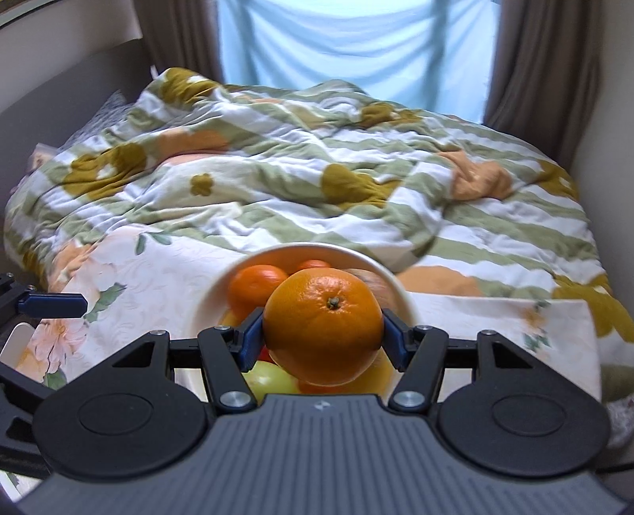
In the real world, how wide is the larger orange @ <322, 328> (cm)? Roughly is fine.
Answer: Around 5 cm
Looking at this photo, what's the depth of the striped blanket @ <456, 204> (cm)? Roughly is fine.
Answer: Around 66 cm
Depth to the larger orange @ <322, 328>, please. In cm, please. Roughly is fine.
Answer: Around 11 cm
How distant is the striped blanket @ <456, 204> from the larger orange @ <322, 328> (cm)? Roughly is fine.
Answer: Around 65 cm
